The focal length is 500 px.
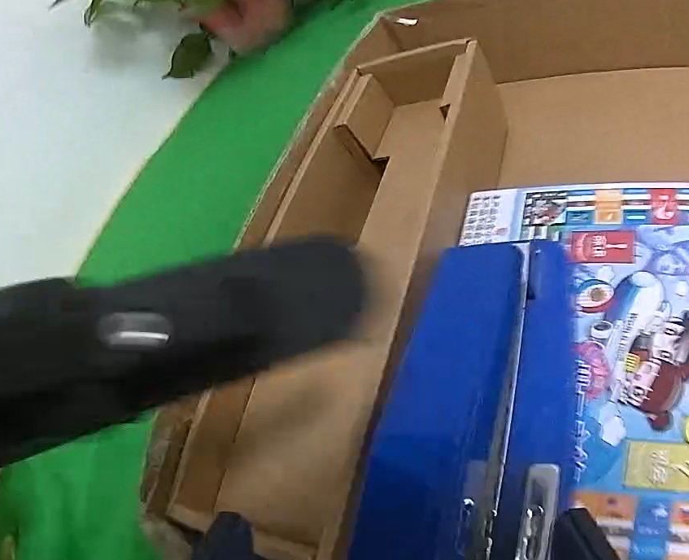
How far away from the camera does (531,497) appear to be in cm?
11.4

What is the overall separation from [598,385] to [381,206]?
13.4 cm

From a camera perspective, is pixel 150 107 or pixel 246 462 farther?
pixel 150 107

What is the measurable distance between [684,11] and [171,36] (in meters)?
0.798

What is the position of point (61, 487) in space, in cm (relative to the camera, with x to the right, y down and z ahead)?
(-25.0, 16.2, 35.6)

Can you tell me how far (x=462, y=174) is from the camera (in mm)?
210

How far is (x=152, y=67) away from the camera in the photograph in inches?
29.78

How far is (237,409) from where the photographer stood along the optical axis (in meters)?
0.193

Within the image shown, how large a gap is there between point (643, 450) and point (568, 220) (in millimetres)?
92

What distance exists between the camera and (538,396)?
0.432ft

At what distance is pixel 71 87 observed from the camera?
0.644 metres

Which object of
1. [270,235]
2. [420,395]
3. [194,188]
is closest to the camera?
[420,395]

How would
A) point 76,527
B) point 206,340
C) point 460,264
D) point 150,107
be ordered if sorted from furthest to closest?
point 150,107 > point 76,527 > point 460,264 > point 206,340

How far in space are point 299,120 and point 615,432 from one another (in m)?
0.431

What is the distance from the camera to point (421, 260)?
181 mm

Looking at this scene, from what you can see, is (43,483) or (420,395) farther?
(43,483)

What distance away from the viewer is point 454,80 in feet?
0.749

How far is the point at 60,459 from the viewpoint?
1.256ft

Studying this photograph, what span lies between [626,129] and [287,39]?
0.634 meters

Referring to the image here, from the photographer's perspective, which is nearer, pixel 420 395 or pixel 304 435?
pixel 420 395

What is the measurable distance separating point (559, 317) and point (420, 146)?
0.434ft

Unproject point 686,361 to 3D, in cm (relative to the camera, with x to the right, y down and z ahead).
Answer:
(10.0, 2.0, 12.1)

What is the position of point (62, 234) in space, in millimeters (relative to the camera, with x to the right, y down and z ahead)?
(-410, -85, 651)
